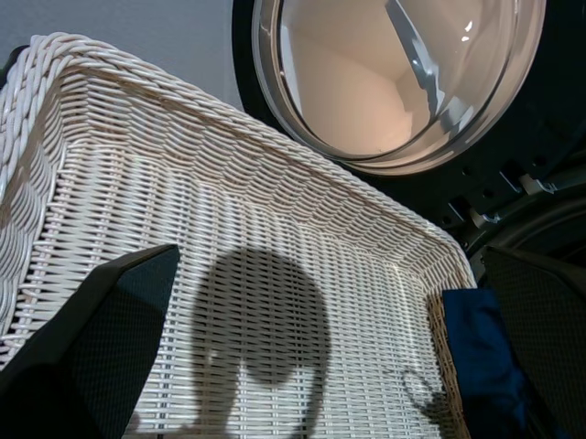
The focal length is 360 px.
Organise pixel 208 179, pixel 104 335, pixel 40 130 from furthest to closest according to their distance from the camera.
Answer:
pixel 208 179 > pixel 40 130 > pixel 104 335

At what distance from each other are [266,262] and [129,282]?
0.217 m

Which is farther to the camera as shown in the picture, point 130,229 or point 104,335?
point 130,229

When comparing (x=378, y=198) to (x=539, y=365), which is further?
(x=378, y=198)

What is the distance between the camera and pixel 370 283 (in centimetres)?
37.8

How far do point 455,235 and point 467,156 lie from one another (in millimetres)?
105

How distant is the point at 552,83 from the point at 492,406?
315 mm

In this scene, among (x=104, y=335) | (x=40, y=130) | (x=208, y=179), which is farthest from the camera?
(x=208, y=179)

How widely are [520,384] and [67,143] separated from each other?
1.511 feet

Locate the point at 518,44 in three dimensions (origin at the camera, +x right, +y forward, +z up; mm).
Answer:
(194, 309, 152)

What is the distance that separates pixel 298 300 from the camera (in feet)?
0.984

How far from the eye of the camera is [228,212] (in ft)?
0.970

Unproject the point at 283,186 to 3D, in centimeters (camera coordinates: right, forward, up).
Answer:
(-0.8, 31.9, 3.1)

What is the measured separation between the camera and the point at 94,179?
234 millimetres

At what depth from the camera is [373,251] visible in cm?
40.4

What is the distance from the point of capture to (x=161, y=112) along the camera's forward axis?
24.6cm

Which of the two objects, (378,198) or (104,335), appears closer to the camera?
(104,335)

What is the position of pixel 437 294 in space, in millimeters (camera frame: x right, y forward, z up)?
(172, 429, -87)

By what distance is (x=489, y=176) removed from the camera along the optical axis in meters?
0.377

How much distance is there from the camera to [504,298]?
99 millimetres

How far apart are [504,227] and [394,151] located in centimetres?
16.1

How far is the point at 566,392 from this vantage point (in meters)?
0.078

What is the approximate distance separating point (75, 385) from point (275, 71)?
0.412 m
